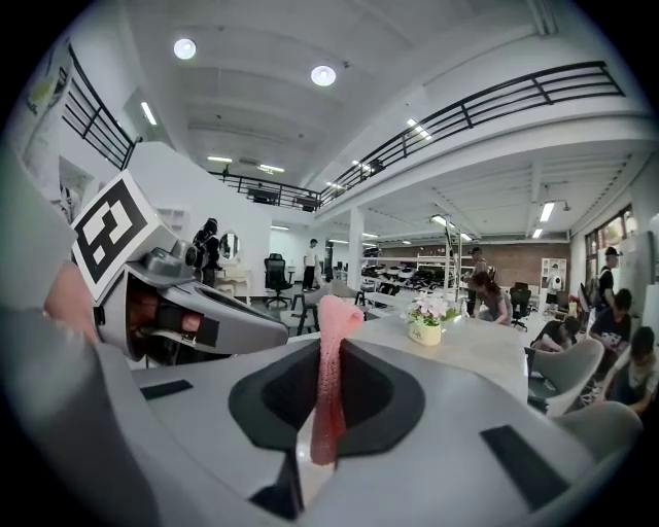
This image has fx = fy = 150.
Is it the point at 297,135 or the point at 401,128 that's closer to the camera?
The point at 401,128.
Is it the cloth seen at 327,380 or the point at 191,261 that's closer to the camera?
The cloth seen at 327,380.
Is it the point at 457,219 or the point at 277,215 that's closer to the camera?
The point at 457,219.
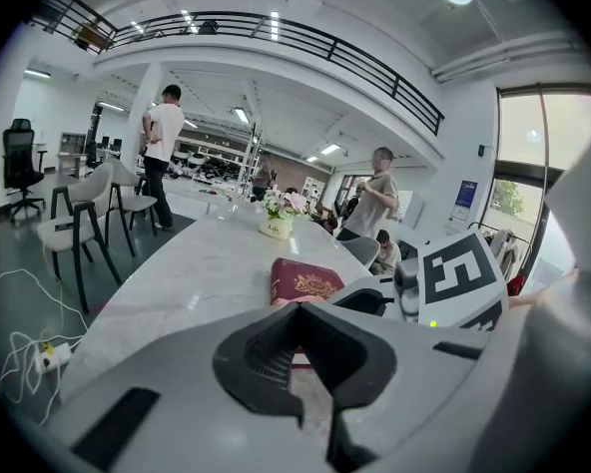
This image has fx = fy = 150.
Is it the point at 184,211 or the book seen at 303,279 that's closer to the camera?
The book seen at 303,279.
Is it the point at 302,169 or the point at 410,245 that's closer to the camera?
The point at 410,245.
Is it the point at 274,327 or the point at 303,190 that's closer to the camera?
The point at 274,327.
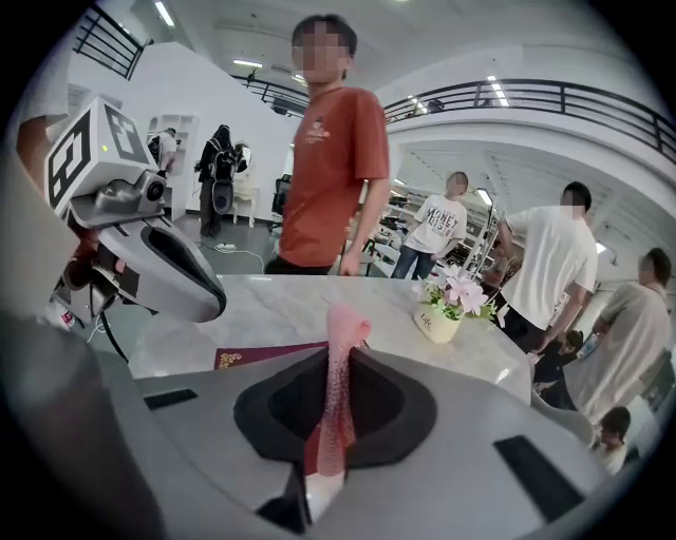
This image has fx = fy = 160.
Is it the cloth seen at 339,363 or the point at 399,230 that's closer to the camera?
The cloth seen at 339,363.
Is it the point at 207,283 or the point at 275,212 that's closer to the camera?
The point at 207,283.
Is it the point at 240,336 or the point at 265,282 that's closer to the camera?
The point at 240,336.
